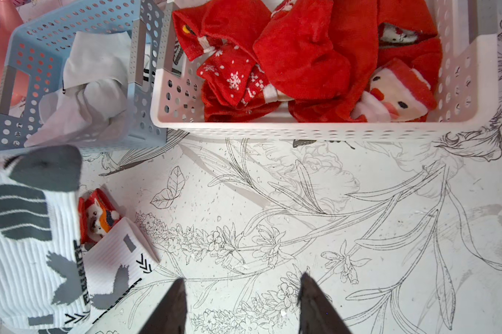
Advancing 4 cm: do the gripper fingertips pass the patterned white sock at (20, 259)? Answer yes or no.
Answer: No.
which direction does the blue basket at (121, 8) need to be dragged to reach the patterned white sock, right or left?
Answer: Left.
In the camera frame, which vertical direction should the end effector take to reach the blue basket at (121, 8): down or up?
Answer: Up.
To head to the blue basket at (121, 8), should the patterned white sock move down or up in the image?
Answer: Up.
